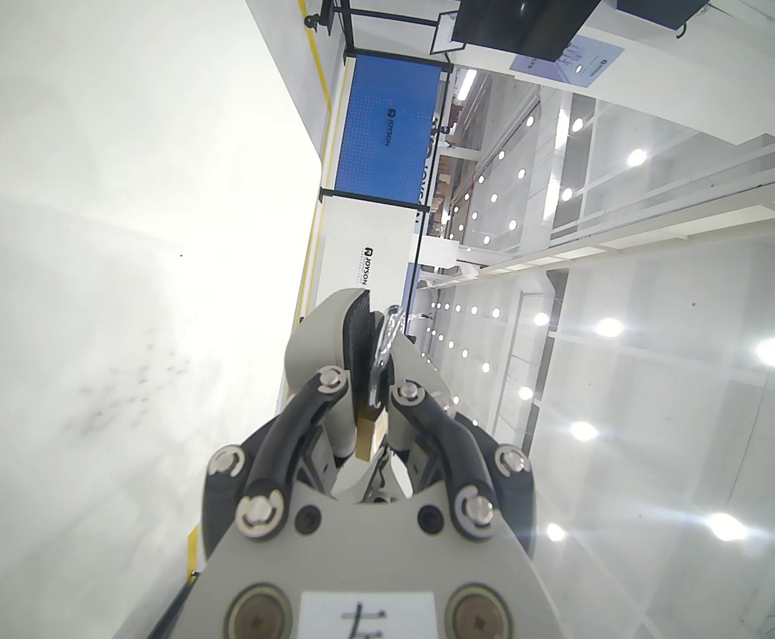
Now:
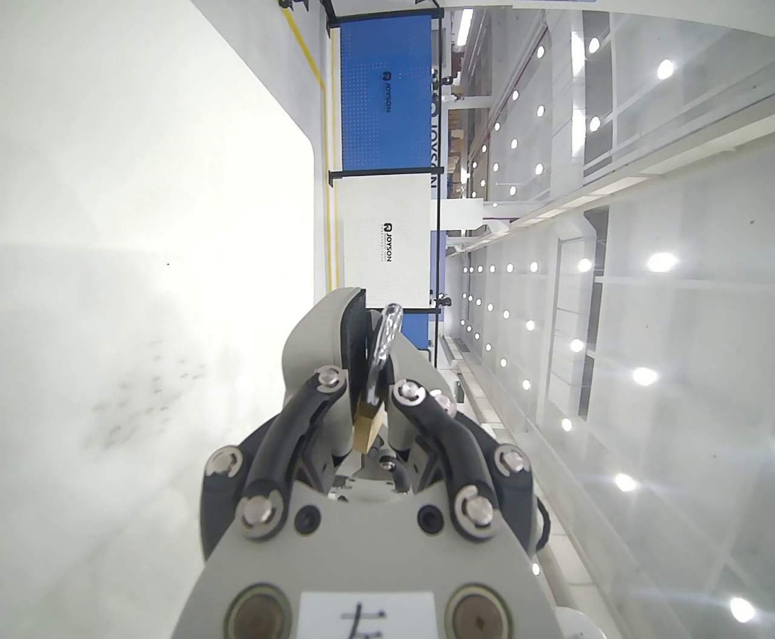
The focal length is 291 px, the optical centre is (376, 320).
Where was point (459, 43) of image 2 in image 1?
[459, 98]
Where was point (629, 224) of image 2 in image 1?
[584, 288]
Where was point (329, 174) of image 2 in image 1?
[320, 190]
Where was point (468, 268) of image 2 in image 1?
[436, 304]
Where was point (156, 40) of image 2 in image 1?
[216, 44]
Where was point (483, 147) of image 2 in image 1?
[466, 196]
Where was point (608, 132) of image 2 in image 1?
[577, 204]
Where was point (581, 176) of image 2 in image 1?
[548, 239]
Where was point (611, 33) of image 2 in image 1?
[595, 117]
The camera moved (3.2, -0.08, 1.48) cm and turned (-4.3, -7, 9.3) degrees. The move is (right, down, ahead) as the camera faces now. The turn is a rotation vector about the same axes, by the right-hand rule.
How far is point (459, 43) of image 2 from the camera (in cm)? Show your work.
Match in image 1: (459, 98)
Lens distortion: too large to triangulate
Estimated depth ≈ 859.8 cm
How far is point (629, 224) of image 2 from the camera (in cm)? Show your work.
Match in image 1: (584, 288)
Lens distortion: too large to triangulate
Estimated depth ≈ 628.6 cm
